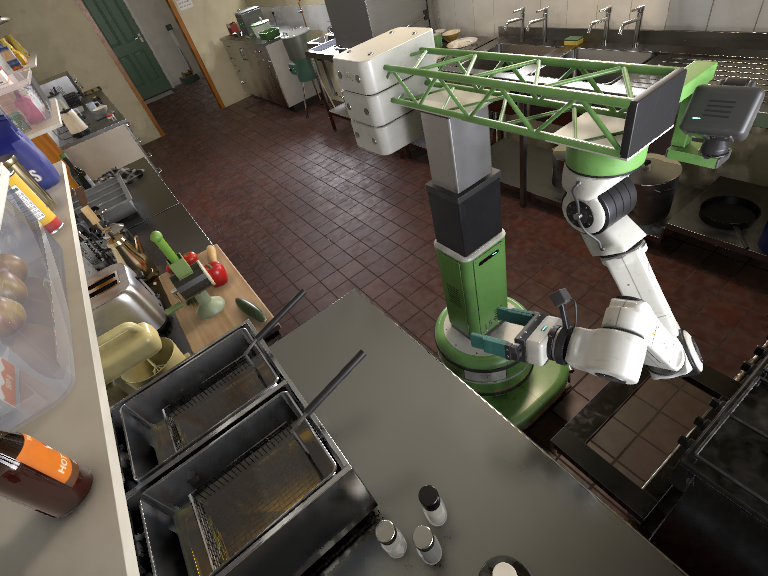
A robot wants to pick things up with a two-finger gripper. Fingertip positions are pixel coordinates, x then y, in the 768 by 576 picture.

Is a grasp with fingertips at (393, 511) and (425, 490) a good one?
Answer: No

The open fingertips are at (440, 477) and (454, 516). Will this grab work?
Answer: No

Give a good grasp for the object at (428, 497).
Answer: [[417, 508], [444, 494]]

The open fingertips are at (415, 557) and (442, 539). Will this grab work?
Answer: Yes

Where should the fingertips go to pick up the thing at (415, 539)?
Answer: [[412, 552], [438, 532]]

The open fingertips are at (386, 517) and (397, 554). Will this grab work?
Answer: Yes

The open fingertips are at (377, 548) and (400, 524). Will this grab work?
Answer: Yes

